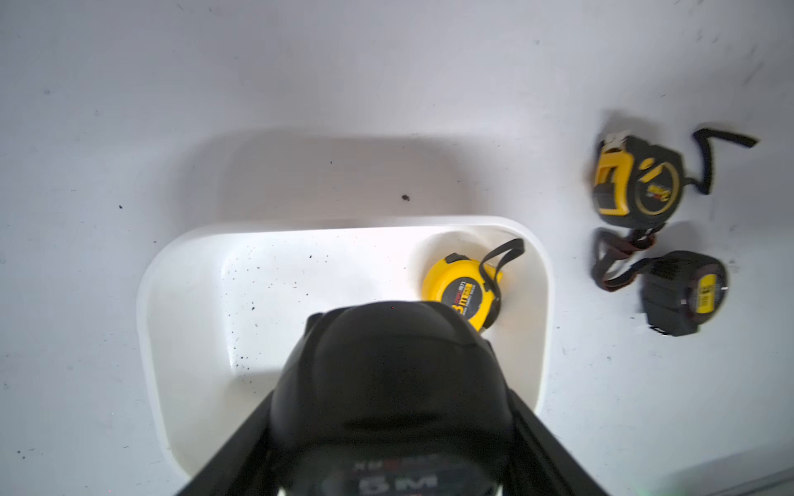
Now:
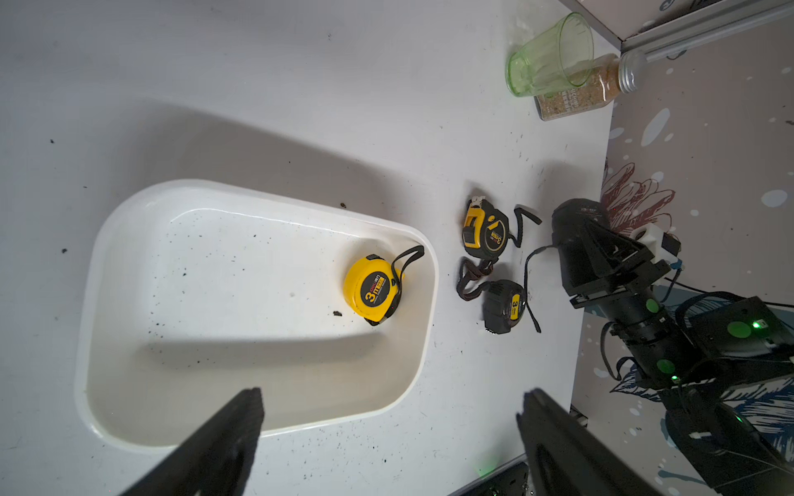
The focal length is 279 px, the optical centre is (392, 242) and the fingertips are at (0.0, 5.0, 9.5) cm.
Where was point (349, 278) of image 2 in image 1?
[426, 289]
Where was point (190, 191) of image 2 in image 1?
[222, 236]
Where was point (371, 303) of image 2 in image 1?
[460, 317]
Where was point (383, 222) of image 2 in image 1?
[458, 220]
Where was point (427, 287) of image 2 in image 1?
[537, 287]
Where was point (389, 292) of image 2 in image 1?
[483, 299]
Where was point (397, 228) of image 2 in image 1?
[478, 223]
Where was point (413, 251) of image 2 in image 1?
[508, 249]
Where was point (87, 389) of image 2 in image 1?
[170, 446]
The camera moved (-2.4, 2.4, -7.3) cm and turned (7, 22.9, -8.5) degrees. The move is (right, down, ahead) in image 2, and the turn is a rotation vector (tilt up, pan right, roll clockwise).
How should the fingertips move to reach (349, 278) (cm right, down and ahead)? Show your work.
Same point in image 1: (426, 289)
Lens distortion: small
Without the rotation = (426, 289) rotated by (-7, -22.9, 8.5) degrees = (301, 324)
Parallax in x = 301 - 349 = -48 px
Pixels from centre = 301 - 392 = -91 px
Depth = (focal length * move right - pixels from centre * move ahead) / parallax = (279 * (-2.4) - (-91) * (-7.3)) / (-48) = (-669.6 - 664.3) / (-48) = -1333.9 / (-48) = 27.8 cm
Right of the camera ~ -4.3 cm
Down from the camera ~ 3.4 cm
From the fingertips = (right, down, depth) - fingertips = (-4.3, 3.4, 27.8) - (0.0, 5.0, 9.5) = (-4.3, -1.6, 18.3) cm
Between the fingers? no
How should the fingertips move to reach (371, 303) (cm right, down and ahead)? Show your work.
Same point in image 1: (460, 317)
Lens distortion: small
Without the rotation = (460, 317) rotated by (-7, -22.9, 8.5) degrees = (333, 356)
Parallax in y = 356 - 303 = 53 px
Pixels from centre = 356 - 242 = 114 px
Depth = (focal length * move down - pixels from centre * move ahead) / parallax = (279 * 2.4 - 114 * (-7.3)) / 53 = (669.6 - (-832.2)) / 53 = 1501.8 / 53 = 28.3 cm
Right of the camera ~ -2.1 cm
Down from the camera ~ 5.8 cm
From the fingertips = (right, down, depth) - fingertips = (-2.1, 5.8, 28.3) - (0.0, 5.0, 9.5) = (-2.1, 0.8, 18.8) cm
Between the fingers? no
